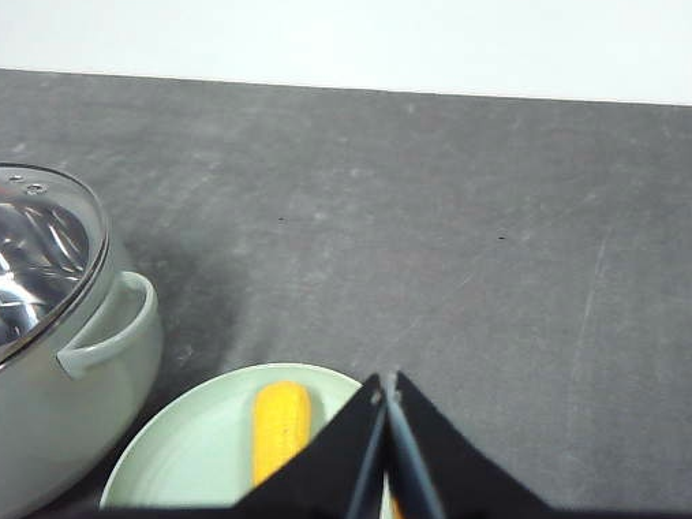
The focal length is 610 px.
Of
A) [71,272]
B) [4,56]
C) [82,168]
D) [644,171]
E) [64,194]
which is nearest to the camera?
[64,194]

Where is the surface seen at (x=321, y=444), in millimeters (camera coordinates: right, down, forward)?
(-4, 29, 96)

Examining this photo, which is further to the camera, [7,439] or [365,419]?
[7,439]

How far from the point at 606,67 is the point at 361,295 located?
44.9 cm

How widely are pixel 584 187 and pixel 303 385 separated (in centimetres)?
37.3

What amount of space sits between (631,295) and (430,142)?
0.305m

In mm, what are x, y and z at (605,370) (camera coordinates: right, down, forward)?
(200, 86, 462)

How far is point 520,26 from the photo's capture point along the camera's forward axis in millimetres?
734

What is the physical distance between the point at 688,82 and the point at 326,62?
17.81 inches

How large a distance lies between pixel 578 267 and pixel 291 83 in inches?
19.35

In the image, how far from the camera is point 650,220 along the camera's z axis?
1.923ft

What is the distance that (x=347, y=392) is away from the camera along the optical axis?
447 millimetres

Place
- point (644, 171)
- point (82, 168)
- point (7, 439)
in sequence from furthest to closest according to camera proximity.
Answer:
point (82, 168) → point (644, 171) → point (7, 439)

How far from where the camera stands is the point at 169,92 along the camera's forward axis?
0.866 m

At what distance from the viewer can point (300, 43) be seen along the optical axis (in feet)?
2.689

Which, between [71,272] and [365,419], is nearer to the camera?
[365,419]

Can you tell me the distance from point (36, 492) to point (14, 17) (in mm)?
758

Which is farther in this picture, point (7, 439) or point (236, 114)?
point (236, 114)

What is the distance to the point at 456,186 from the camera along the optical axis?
2.146 ft

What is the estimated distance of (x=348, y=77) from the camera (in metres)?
0.834

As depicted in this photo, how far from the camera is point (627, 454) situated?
41.0cm

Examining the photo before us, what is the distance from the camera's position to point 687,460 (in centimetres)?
40.2

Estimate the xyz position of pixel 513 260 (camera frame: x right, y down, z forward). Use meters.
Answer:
(0.156, 0.001, 0.563)
